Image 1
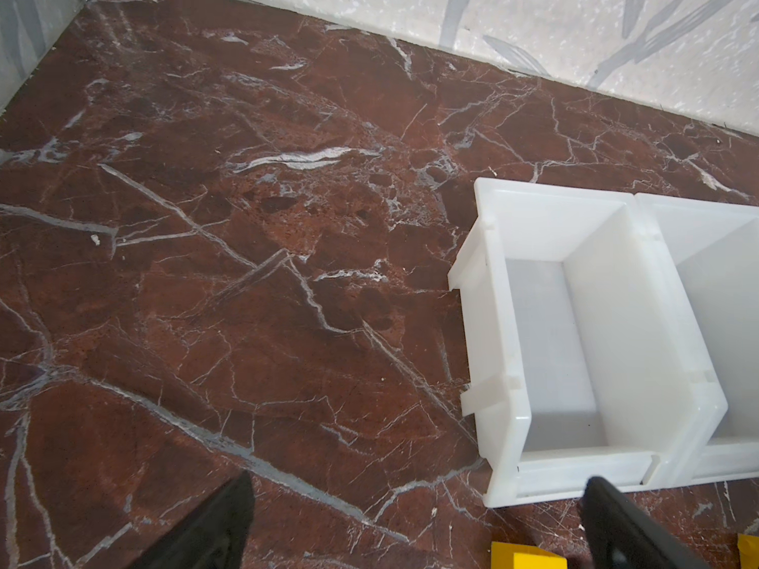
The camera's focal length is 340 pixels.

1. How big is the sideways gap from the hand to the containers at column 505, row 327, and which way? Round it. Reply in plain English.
My estimate is 5 cm to the right.
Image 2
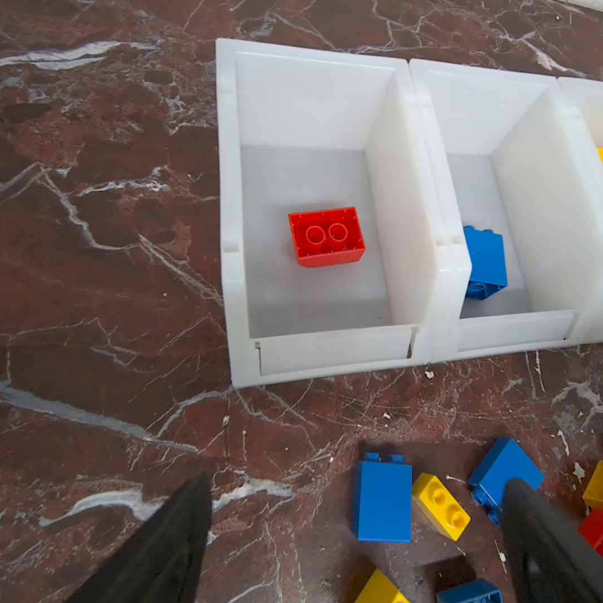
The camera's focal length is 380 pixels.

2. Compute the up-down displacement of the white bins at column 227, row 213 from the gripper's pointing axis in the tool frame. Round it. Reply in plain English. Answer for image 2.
Estimate: 3 cm up.
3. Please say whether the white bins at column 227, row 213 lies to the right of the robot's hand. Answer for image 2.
Nope.
